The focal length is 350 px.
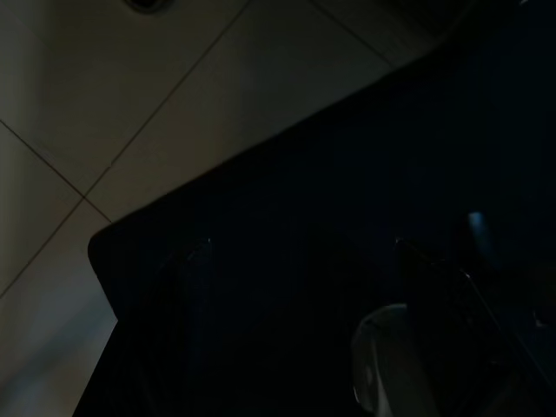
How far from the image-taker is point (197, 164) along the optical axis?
2.224ft

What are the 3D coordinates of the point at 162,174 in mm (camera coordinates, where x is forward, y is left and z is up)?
(683, 238, 73)

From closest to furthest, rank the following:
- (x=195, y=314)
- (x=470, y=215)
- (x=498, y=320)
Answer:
(x=498, y=320) < (x=195, y=314) < (x=470, y=215)

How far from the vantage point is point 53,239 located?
70.1 cm

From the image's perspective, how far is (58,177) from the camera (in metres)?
0.70

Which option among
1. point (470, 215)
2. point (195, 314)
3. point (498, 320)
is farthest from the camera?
point (470, 215)

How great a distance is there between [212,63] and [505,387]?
28.46 inches

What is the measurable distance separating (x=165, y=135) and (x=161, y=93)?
87 mm

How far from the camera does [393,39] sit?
0.66 meters

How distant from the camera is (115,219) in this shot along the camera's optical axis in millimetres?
691

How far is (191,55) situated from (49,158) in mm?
360

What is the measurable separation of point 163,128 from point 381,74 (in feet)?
1.42

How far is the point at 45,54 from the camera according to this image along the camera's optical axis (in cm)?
75.1

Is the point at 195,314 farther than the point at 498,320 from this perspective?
Yes

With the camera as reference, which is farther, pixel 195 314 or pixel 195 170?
pixel 195 170

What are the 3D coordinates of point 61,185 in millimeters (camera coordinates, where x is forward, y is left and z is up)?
(703, 453, 53)

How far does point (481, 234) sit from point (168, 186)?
1.918ft

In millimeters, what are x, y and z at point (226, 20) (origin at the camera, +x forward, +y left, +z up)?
(683, 113, 376)

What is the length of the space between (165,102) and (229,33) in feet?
0.61

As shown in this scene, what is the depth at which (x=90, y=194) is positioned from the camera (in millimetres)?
695

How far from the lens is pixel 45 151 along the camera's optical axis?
708mm

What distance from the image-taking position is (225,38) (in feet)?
2.24
